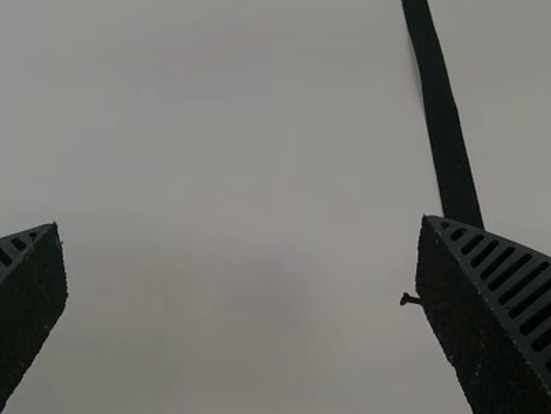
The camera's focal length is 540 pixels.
Where along the depth axis is the black strip seen at (443, 103), counting from the camera in cm? Tell me briefly.
40.7 centimeters, roughly.
If I'm looking through this camera, how far away is the spot at pixel (348, 356) in cm? Tell me briefly.
Close to 27.7 centimeters.
Give an estimate of the distance between the black strip seen at (443, 103) and the spot at pixel (77, 107). Measure in cm. Tell me briefly.
Roughly 27.0 centimeters in a straight line.
Tell me the distance from the viewpoint to the spot at pixel (447, 400). Measure in cm. Answer in a sentence.
The depth is 26.3 centimeters.
What distance separates the spot at pixel (176, 54) from the camera in cm? Tell me briefly.
Close to 44.2 centimeters.
